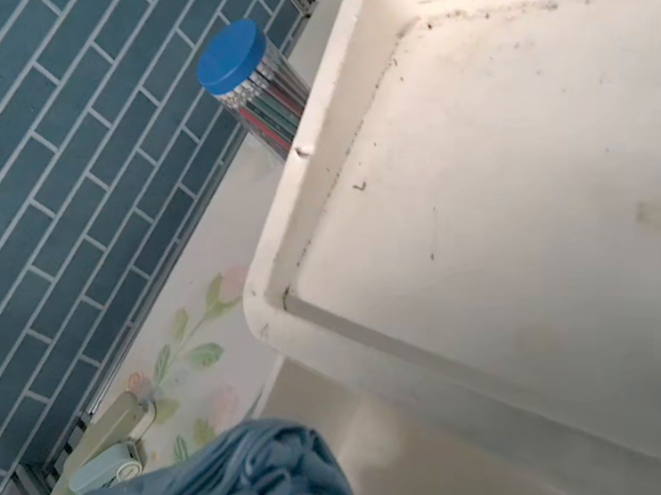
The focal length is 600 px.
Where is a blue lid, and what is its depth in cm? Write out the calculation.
Pixel: (233, 53)
Edge pixels: (203, 86), (259, 29)
Apparent span = sqrt((259 - 203)^2 + (86 - 29)^2) = 80 px
True span ≈ 6.6 cm
Depth = focal length * true span / apparent span = 600 * 6.6 / 80 = 49.5 cm
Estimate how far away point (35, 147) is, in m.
0.70
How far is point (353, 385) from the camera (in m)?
0.23
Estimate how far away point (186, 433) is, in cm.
60.7
